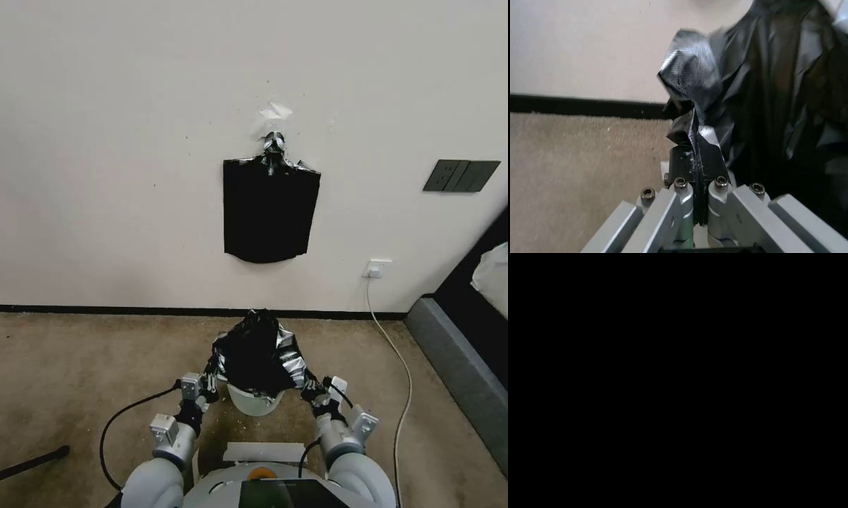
### Assess if the spot at pixel (560,67) is at a larger distance from the camera than the spot at pixel (620,122). True or false?
False.

### Find the depth of the spot at pixel (574,153).
19.0 in.

### the depth at the spot at pixel (580,156)?
19.0 in.

### What's the depth of the spot at pixel (563,125) in this frame?
21.1 in.

### Along the viewing direction, how far away is the spot at pixel (635,33)?
19.3 in.

